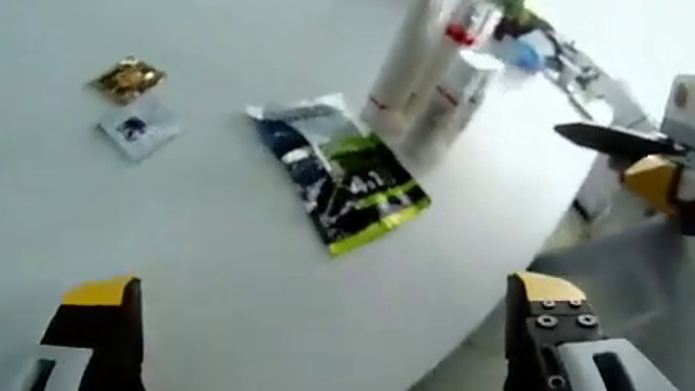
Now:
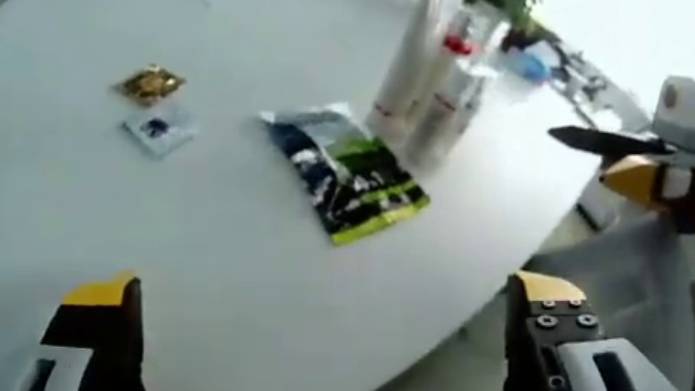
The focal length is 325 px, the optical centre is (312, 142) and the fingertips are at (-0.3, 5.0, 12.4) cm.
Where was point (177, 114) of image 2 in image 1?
[156, 113]
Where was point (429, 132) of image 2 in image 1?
[430, 127]
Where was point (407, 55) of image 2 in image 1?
[406, 45]
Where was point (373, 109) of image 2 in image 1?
[368, 102]
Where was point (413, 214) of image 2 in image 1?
[413, 216]
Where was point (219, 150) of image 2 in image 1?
[203, 150]
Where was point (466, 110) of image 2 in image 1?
[469, 105]
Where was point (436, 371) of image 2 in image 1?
[443, 383]
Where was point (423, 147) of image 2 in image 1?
[423, 143]
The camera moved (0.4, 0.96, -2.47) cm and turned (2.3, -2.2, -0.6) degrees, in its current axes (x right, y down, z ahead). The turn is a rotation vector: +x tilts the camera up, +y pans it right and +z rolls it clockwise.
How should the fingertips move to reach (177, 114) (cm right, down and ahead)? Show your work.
Same point in image 1: (156, 113)
Lens distortion: too large to triangulate
Depth ≈ 30.1 cm
Right of the camera ≈ -13.4 cm
Down from the camera ≈ -2.7 cm
Offset = (right, down, depth) - fingertips = (-13.4, -2.7, 30.1) - (-0.3, 5.0, 12.4) = (-13.1, -7.7, 17.7) cm
Between the fingers? no
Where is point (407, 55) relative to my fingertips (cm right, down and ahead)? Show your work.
Same point in image 1: (406, 45)
Lens distortion: small
Corrected for the turn = (406, 45) rotated by (-2.3, 2.2, 0.6) degrees = (420, 59)
Parallax in x = 420 - 407 = 13 px
Pixels from centre = 420 - 312 = 108 px
Depth = (focal length * move right - pixels from centre * move ahead) / parallax = (325 * 0.4 - 108 * (-2.47)) / 13 = (130 - (-266.76)) / 13 = 396.76 / 13 = 30.5 cm
Right of the camera ≈ 9.4 cm
Down from the camera ≈ -8.6 cm
Offset = (right, down, depth) - fingertips = (9.4, -8.6, 30.5) - (-0.3, 5.0, 12.4) = (9.7, -13.6, 18.1) cm
Between the fingers? no
